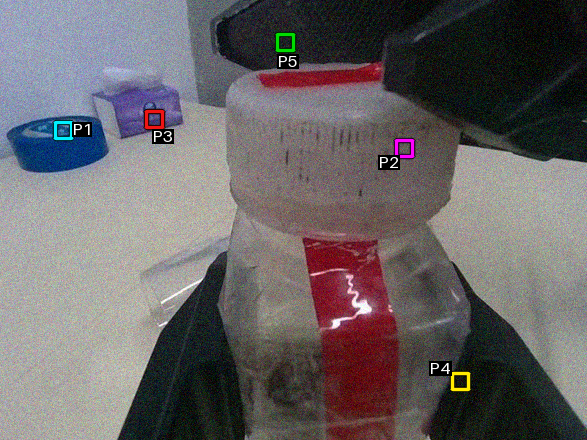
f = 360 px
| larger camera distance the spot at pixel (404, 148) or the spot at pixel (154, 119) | The spot at pixel (154, 119) |
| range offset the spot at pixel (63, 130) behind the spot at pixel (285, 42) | 49.6 cm |
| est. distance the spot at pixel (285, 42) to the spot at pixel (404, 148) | 4.1 cm |
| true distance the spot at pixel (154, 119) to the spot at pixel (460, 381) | 75.8 cm |
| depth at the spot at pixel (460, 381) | 6.1 cm |
